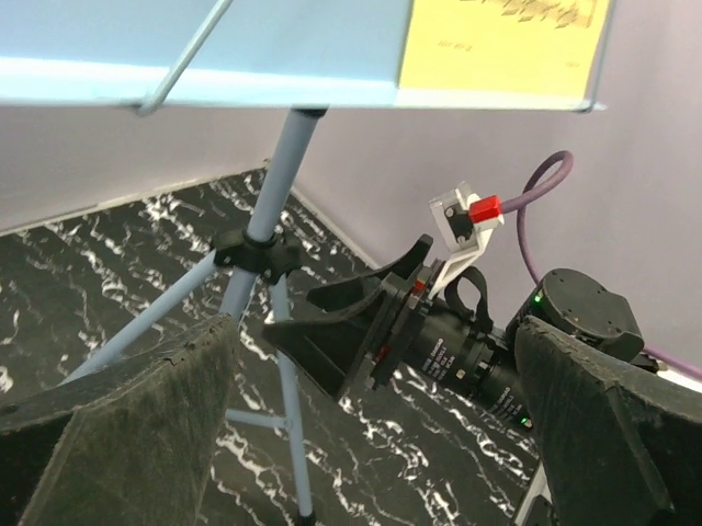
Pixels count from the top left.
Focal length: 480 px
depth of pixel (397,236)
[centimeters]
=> Roughly 86 centimeters.
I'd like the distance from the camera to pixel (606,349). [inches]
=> Roughly 10 inches.
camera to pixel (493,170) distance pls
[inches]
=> Roughly 28 inches.
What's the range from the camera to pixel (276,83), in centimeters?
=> Roughly 19 centimeters.
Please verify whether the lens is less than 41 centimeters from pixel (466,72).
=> Yes.
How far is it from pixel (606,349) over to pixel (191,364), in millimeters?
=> Roughly 236 millimeters.
